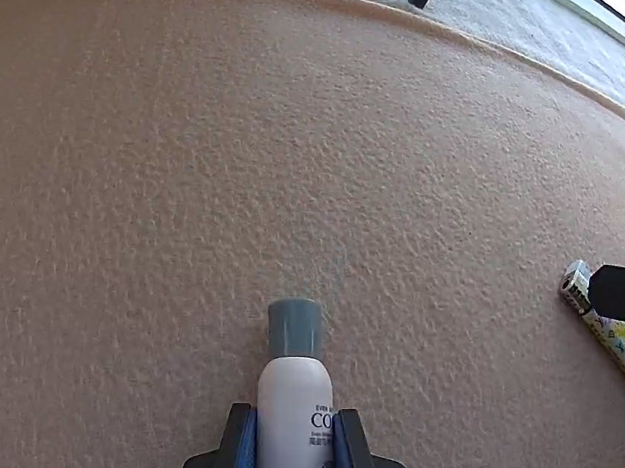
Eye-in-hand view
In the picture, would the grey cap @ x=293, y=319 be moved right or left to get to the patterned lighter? Right.
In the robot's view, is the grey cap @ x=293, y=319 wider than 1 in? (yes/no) No.
